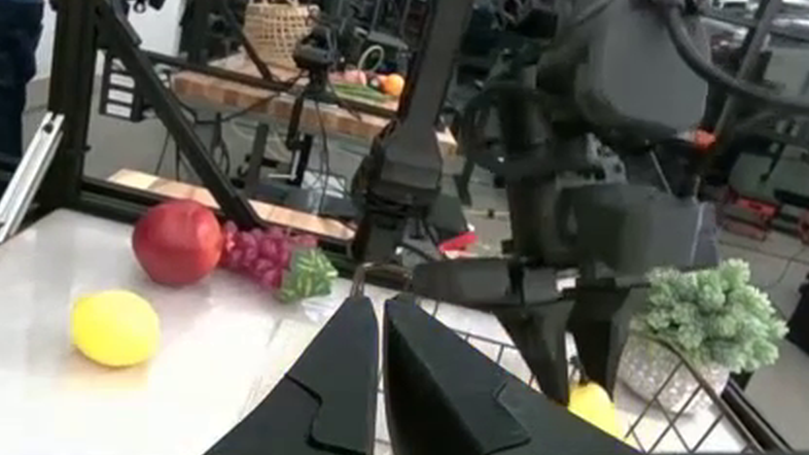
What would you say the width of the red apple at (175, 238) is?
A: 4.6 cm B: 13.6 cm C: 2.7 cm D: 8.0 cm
D
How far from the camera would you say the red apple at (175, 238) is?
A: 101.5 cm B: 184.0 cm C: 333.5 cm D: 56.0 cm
D
